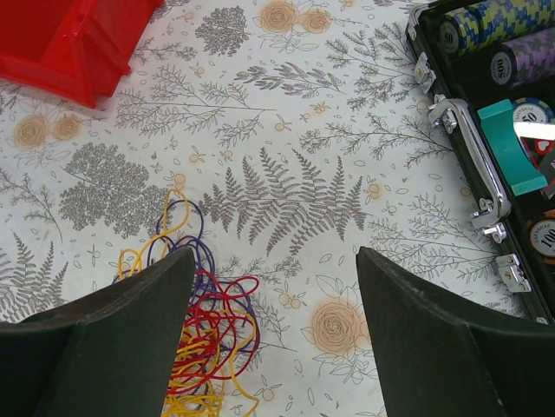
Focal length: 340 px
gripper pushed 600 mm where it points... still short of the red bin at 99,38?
No.
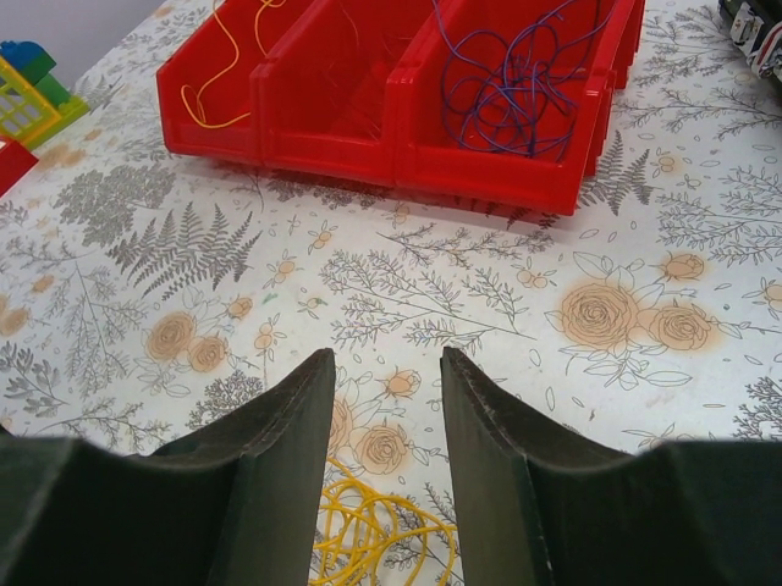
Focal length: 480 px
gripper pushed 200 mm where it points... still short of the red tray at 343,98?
Yes.
